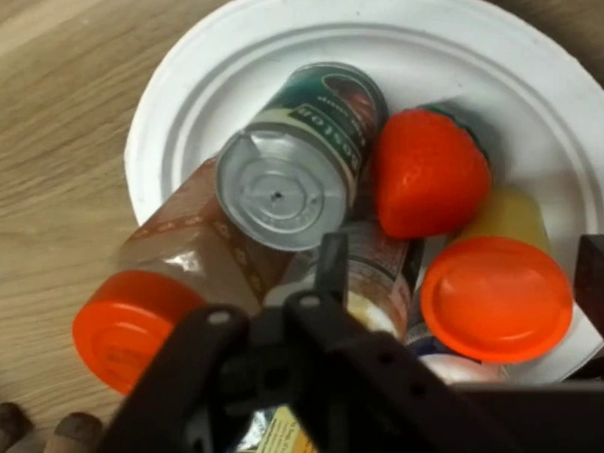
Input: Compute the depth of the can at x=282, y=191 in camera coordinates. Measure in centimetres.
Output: 16.8
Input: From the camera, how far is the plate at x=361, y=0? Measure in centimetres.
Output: 18.0
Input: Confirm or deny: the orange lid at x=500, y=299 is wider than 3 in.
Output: No.
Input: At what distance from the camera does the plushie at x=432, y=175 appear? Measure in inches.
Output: 7.1
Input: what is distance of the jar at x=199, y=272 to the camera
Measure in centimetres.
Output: 16.3
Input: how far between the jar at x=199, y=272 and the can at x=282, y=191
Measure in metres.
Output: 0.034
